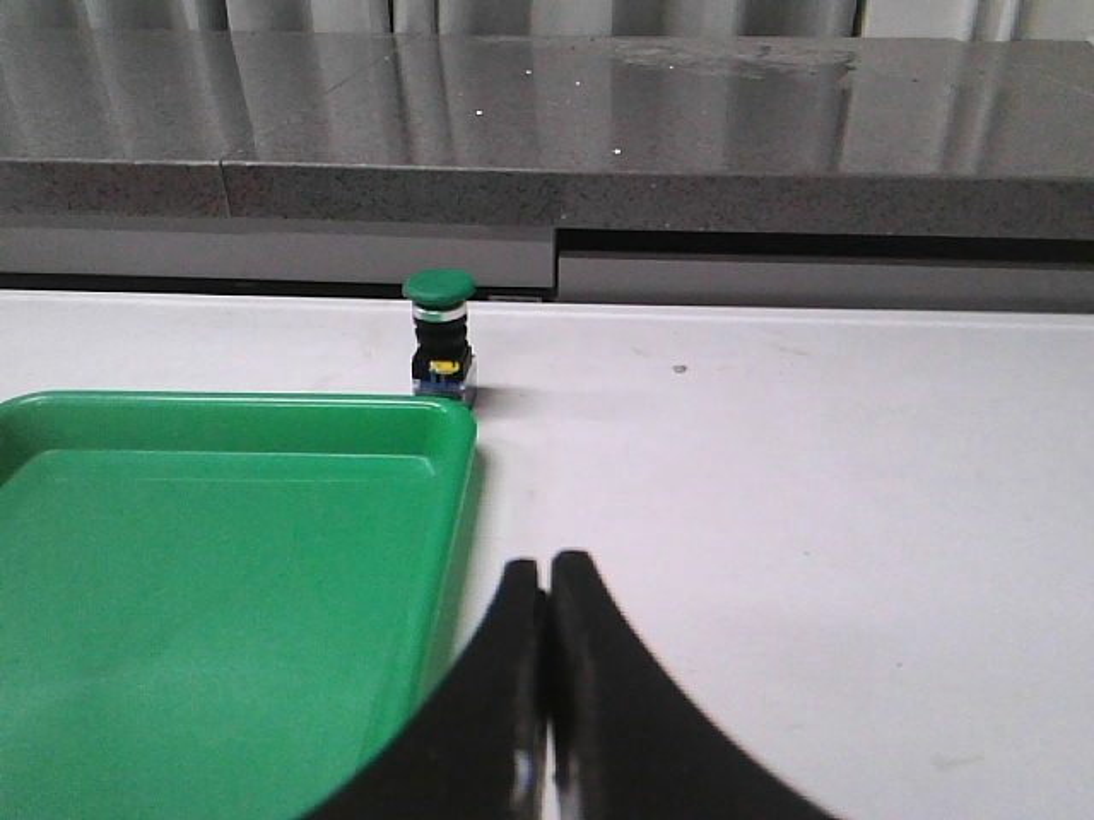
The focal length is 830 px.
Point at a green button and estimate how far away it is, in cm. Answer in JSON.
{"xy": [441, 289], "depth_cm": 43.5}
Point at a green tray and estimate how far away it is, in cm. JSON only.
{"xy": [226, 562], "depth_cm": 37.0}
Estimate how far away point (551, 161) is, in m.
0.567
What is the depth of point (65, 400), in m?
0.439
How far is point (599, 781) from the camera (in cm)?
6.6
